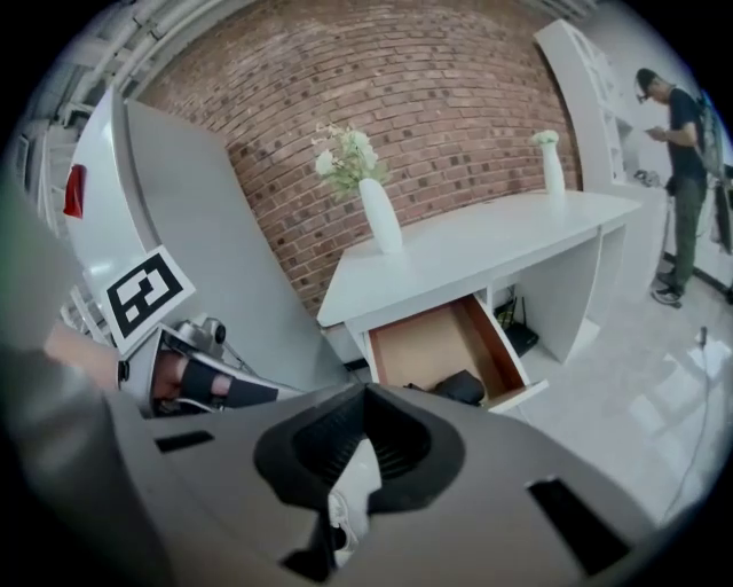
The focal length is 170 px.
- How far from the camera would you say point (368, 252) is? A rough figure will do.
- about 0.57 metres
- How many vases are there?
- Two vases
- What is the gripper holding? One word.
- Nothing
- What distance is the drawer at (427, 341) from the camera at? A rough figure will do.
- about 0.45 metres
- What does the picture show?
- A fisheye view of a white desk with an open drawer and flower vases against a brick wall, with a person standing at the right.
